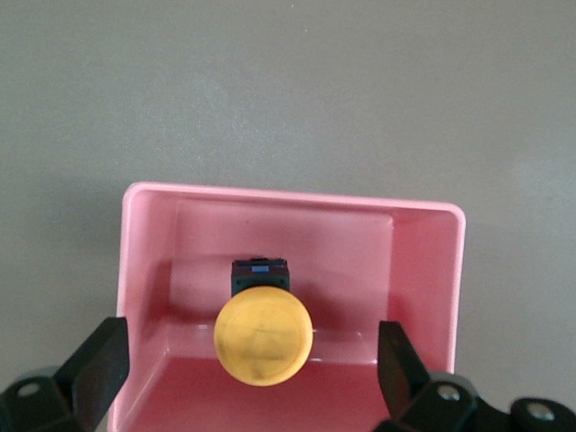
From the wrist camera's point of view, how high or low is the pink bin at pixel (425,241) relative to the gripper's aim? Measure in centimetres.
up: 2.2 cm
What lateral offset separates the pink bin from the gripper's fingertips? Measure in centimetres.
right: 8.1 cm
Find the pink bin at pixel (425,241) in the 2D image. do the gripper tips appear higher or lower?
lower
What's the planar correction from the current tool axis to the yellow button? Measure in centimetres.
right: 0.2 cm, down: 0.3 cm
